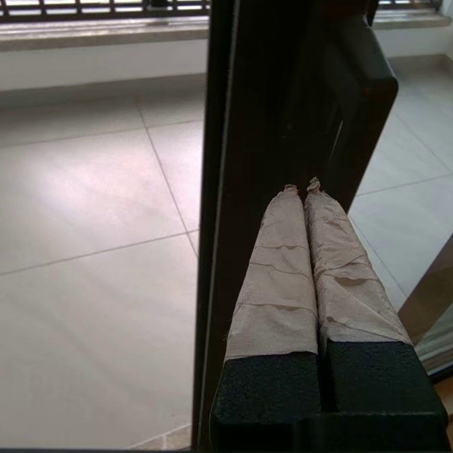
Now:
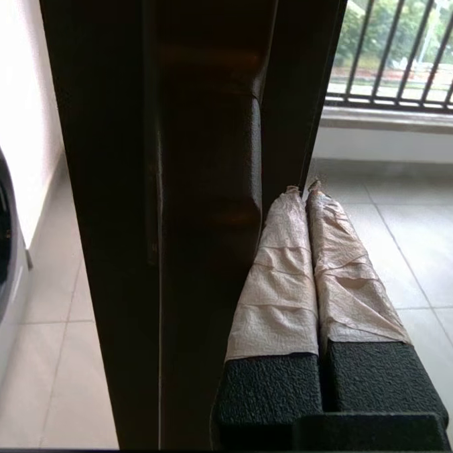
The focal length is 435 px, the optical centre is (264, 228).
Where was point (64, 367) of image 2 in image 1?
out of view
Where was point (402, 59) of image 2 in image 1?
out of view
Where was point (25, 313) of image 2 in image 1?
out of view
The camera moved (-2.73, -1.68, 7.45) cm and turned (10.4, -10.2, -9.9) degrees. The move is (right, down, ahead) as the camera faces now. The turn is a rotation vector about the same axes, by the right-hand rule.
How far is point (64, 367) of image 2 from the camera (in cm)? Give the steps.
Same point in image 1: out of view, so can't triangulate
Estimated depth ≈ 117.9 cm
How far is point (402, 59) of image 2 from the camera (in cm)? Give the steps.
Same point in image 1: out of view, so can't triangulate
Estimated depth ≈ 201.6 cm
